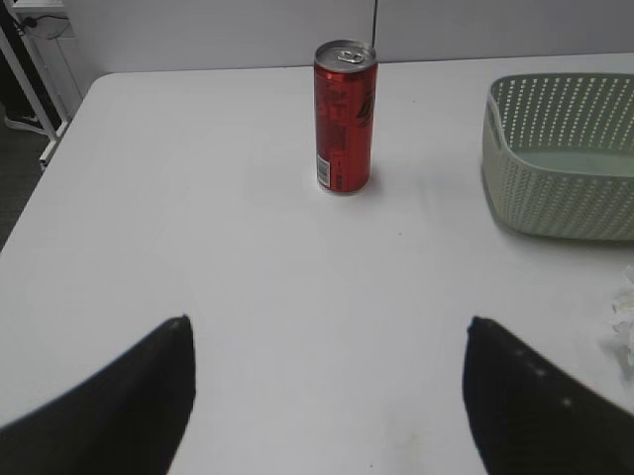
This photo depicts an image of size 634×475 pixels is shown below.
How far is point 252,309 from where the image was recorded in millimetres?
411

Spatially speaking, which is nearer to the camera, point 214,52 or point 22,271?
point 22,271

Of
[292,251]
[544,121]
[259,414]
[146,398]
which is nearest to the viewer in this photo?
[146,398]

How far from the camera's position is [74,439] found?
0.228 feet

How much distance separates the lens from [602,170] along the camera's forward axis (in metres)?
0.515

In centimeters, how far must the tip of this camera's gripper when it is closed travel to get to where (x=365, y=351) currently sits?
26.9

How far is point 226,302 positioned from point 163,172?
7.93 inches

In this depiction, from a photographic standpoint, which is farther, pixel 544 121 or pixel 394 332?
pixel 544 121

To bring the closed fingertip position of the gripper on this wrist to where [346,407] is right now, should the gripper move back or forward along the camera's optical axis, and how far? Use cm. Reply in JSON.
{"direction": "forward", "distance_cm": 22.8}

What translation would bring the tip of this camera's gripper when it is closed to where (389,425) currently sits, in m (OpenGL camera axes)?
(0.046, -0.107, -0.218)

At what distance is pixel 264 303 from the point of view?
1.360ft

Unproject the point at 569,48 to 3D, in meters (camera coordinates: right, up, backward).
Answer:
(0.356, 0.250, -0.702)

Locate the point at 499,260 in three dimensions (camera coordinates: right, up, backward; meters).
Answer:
(0.160, -0.033, -0.434)

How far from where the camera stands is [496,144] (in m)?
0.440

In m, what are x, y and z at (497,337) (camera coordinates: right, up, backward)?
(0.038, -0.024, -0.104)

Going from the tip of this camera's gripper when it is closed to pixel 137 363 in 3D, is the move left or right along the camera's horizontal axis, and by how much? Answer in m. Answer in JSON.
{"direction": "left", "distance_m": 0.037}

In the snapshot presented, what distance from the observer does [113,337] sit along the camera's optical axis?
39.5 centimetres

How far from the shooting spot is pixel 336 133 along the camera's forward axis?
0.453 metres

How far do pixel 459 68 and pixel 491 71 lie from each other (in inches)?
1.67

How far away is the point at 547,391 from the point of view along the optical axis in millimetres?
84

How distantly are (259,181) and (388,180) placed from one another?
139 mm

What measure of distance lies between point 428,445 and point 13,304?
1.188ft

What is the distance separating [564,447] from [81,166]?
584 mm

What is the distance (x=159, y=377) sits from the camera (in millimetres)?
97

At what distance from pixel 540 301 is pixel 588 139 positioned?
0.233 meters

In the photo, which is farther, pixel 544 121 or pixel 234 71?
pixel 234 71

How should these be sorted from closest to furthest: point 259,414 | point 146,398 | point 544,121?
point 146,398 → point 259,414 → point 544,121
